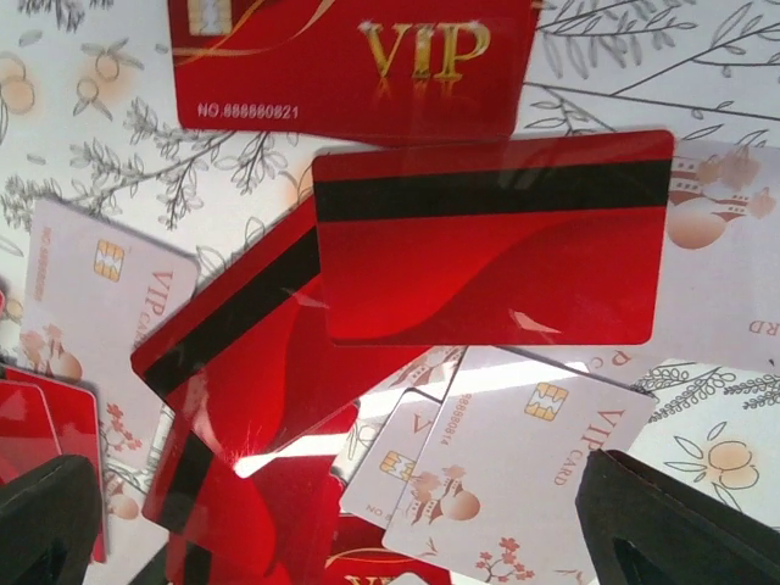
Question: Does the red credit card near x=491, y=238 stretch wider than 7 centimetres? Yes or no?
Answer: No.

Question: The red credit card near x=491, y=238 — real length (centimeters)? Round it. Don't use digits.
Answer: Nine centimetres.

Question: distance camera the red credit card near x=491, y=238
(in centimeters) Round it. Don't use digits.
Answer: Thirteen centimetres.

